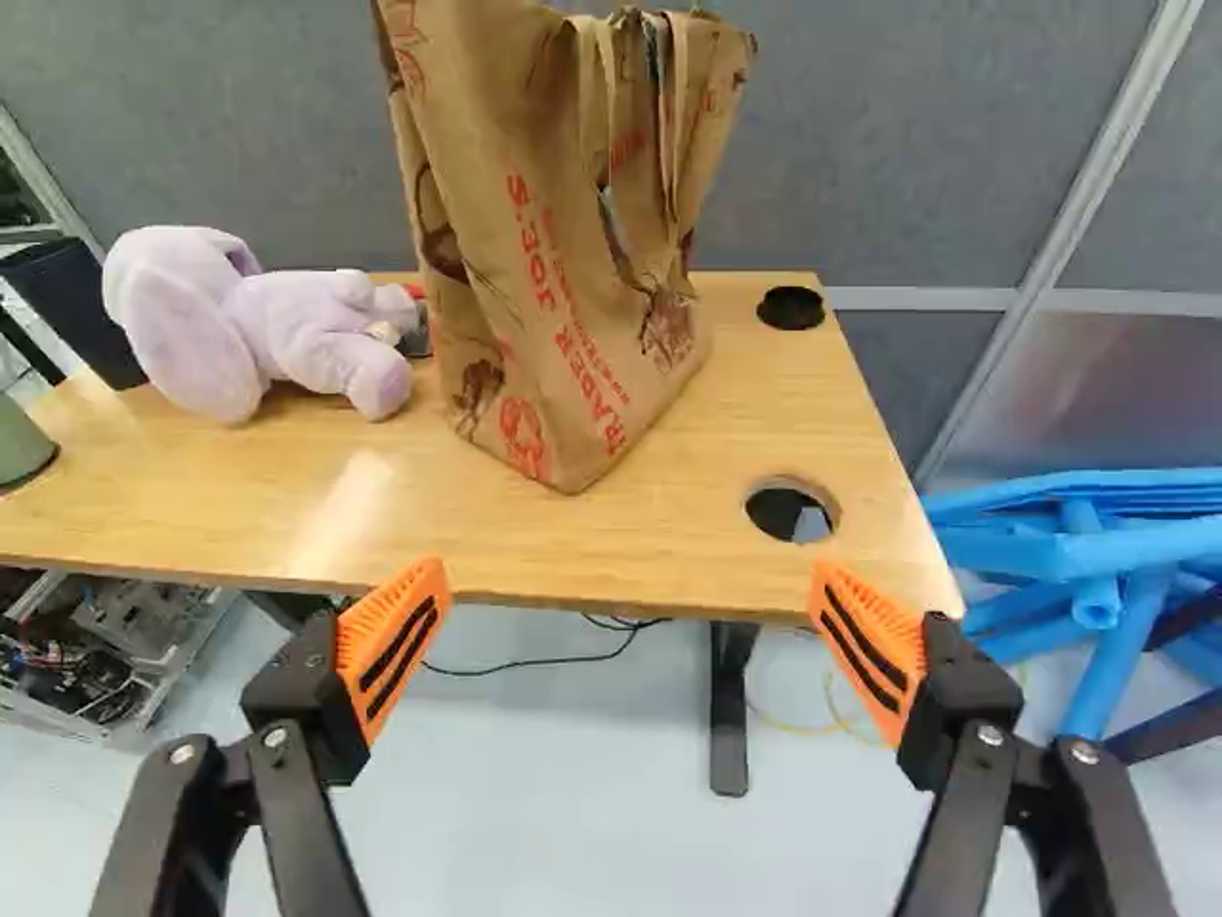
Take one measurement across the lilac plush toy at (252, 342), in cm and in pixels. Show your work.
Physical span ≈ 16.9 cm
Opposite edges: (230, 422), (273, 271)
Span in pixels = √((273 − 230)² + (422 − 271)²) = 157 px
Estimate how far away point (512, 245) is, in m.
0.292
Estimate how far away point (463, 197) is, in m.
0.263
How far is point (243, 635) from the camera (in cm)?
109.3
